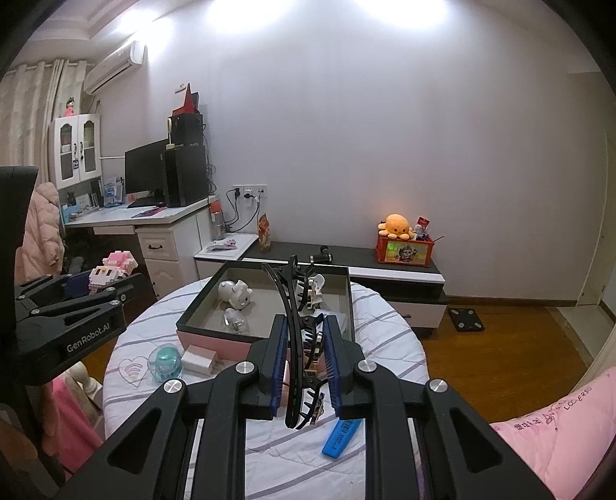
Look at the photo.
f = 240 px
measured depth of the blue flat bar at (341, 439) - 219 millimeters
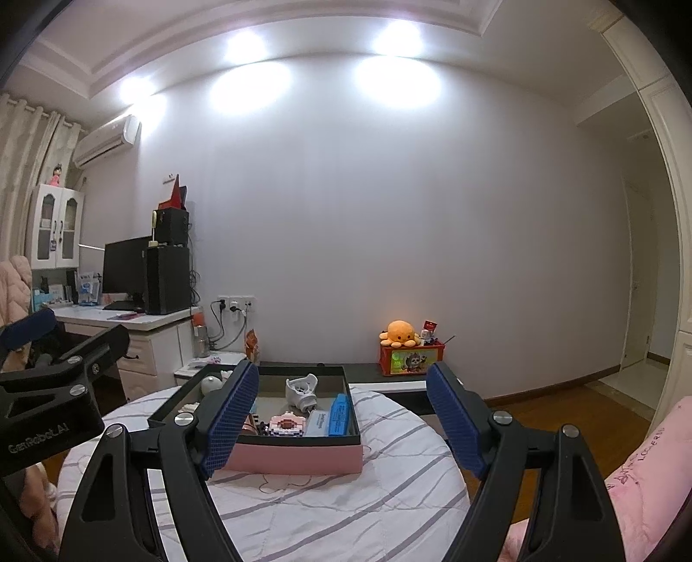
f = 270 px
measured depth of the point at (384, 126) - 1423 millimeters
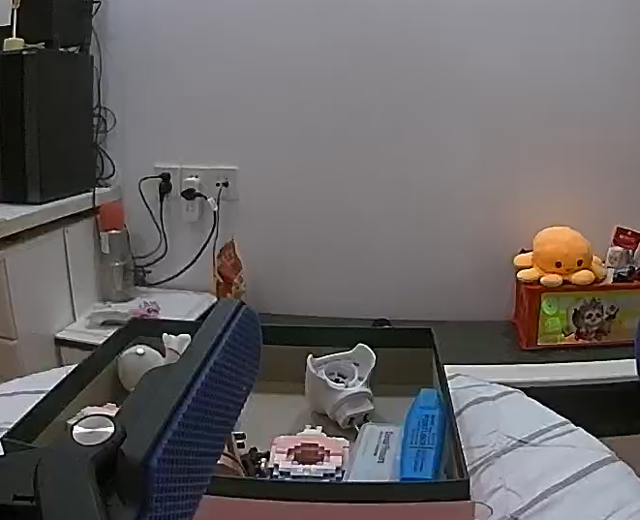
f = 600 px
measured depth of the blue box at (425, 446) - 350 millimeters
